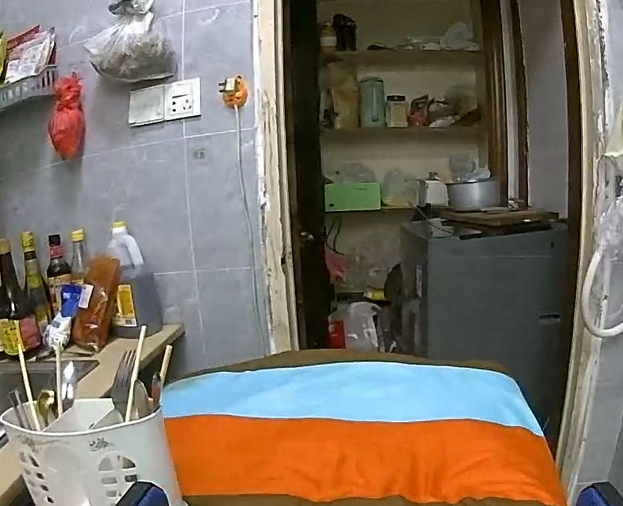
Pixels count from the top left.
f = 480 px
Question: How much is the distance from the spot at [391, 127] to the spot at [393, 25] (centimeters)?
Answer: 56 centimeters

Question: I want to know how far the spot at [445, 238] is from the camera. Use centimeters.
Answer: 134 centimeters

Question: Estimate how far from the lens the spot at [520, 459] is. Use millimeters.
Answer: 470 millimeters

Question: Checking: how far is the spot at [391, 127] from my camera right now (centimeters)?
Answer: 220 centimeters

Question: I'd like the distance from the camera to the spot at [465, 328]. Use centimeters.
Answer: 137 centimeters

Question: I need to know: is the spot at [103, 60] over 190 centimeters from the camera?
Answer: no

